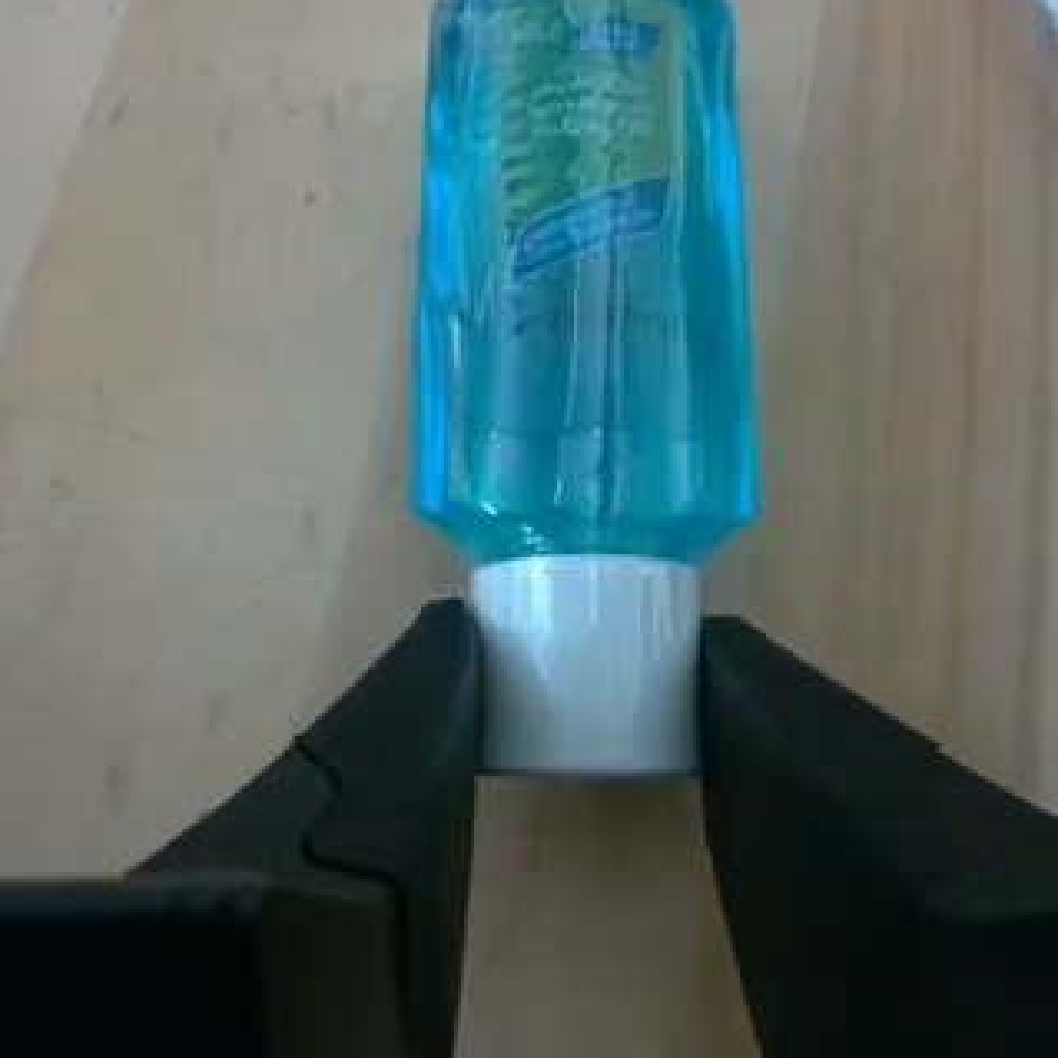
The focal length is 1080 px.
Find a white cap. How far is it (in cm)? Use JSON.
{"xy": [588, 621], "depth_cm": 9.9}
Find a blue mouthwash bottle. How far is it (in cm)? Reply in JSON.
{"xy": [588, 489], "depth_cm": 10.0}
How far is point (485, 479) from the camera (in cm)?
10.3
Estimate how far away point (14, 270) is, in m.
0.129
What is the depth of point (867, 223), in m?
0.130
